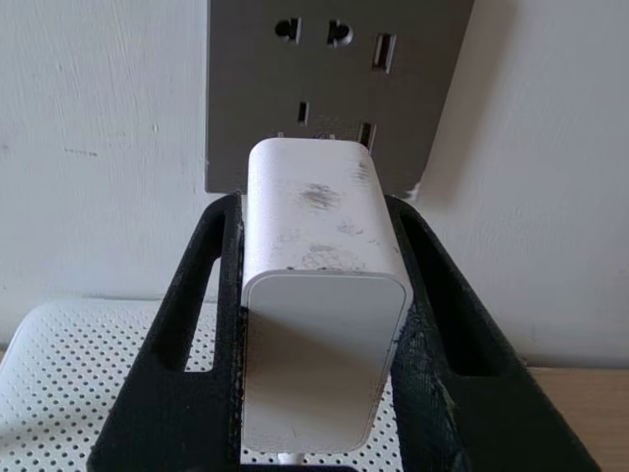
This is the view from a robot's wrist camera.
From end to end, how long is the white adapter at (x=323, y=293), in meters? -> 0.067
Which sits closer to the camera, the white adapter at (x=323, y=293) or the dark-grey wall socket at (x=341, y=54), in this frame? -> white adapter
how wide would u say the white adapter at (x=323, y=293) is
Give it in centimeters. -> 2.8
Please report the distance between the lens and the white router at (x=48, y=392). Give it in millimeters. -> 220
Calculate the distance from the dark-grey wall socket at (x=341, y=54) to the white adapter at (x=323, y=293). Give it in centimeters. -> 11.5
